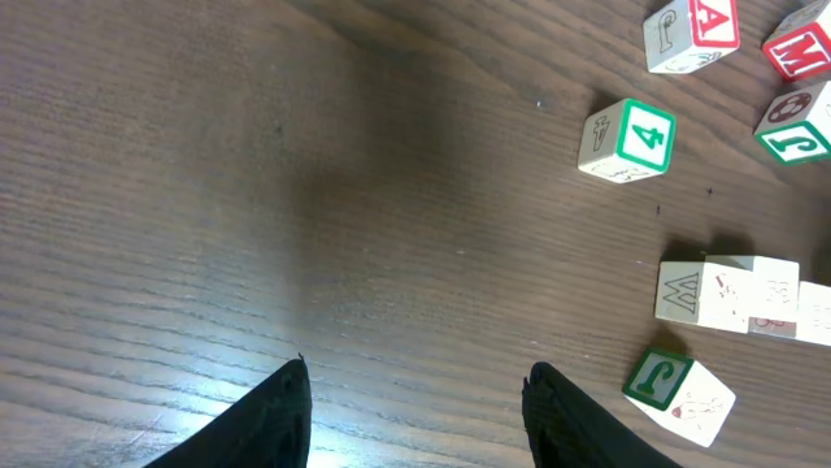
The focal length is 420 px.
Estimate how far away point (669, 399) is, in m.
0.192
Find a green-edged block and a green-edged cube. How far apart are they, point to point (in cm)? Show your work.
Green-edged block: pixel (662, 369), depth ≈ 20.6 cm
Green-edged cube: pixel (795, 125), depth ≈ 22.8 cm
Difference across the image ≈ 15.2 cm
Depth difference = 22.8 - 20.6 = 2.2 cm
Distance = √(difference across the image² + depth difference²) = √(15.2² + 2.2²) = 15.4 cm
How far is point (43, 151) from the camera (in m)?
0.163
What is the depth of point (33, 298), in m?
0.159
